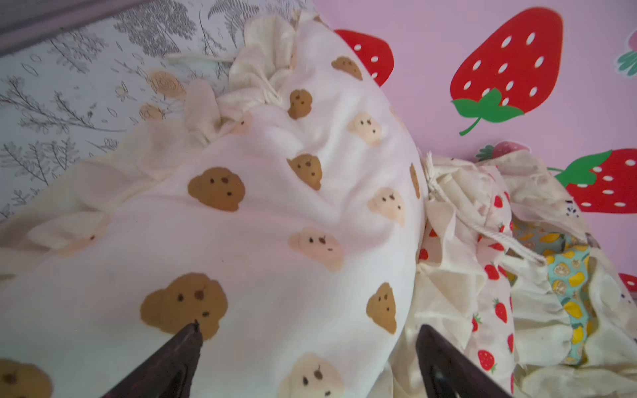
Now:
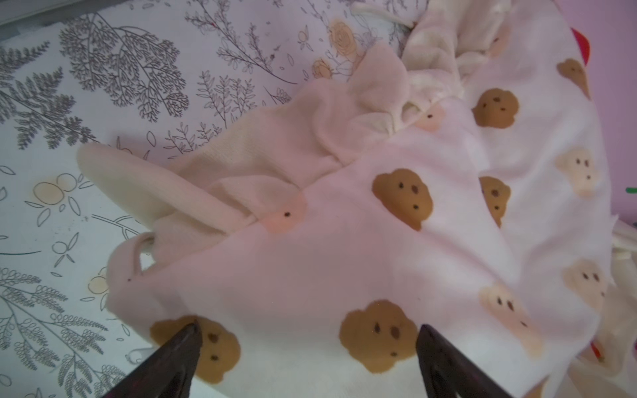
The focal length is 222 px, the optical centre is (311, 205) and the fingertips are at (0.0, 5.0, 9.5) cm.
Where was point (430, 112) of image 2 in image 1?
[242, 120]
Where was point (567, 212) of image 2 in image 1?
[364, 160]
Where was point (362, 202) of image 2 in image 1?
[175, 205]
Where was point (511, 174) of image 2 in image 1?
[317, 146]
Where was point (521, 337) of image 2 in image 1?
[324, 259]
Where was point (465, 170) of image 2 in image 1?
[270, 153]
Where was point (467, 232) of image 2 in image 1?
[280, 198]
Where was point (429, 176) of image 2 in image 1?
[238, 167]
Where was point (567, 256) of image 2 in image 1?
[370, 190]
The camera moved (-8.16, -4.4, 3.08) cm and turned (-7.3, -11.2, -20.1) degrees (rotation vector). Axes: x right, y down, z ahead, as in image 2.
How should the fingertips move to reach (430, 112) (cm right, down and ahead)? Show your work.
Match in image 1: (242, 120)
Lens distortion: small
Corrected for the turn = (242, 120) rotated by (7.3, 11.2, 20.1) degrees = (323, 77)
Disparity in x = 323 - 430 = -107 px
Pixels from centre = 323 - 311 = 12 px
Depth = (focal length * move right - pixels from centre * move ahead) / disparity = (222 * (-8.16) - 12 * 3.08) / (-107) = (-1811.52 - 36.96) / (-107) = -1848.48 / (-107) = 17.3 cm
Right of the camera: about 9.3 cm
Down from the camera: about -6.8 cm
From the fingertips = (right, down, depth) - fingertips = (9.3, -6.8, 17.3) - (0.0, 5.0, 9.5) = (9.3, -11.8, 7.8) cm
If I closed now, would that point be between the fingertips? no
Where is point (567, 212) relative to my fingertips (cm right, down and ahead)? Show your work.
Match in image 1: (364, 160)
Lens distortion: small
Corrected for the turn = (364, 160) rotated by (7.3, 11.2, 20.1) degrees = (434, 157)
Disparity in x = 434 - 567 = -133 px
Pixels from centre = 434 - 311 = 123 px
Depth = (focal length * move right - pixels from centre * move ahead) / disparity = (222 * (-8.16) - 123 * 3.08) / (-133) = (-1811.52 - 378.84) / (-133) = -2190.36 / (-133) = 16.5 cm
Right of the camera = (x - centre x) * depth / focal length = (567 - 311) * 16.5 / 222 = 19.0 cm
Down from the camera = (y - centre y) * depth / focal length = (212 - 205) * 16.5 / 222 = 0.5 cm
From the fingertips = (right, down, depth) - fingertips = (19.0, 0.5, 16.5) - (0.0, 5.0, 9.5) = (19.0, -4.5, 7.0) cm
If I closed now, would that point be between the fingertips? no
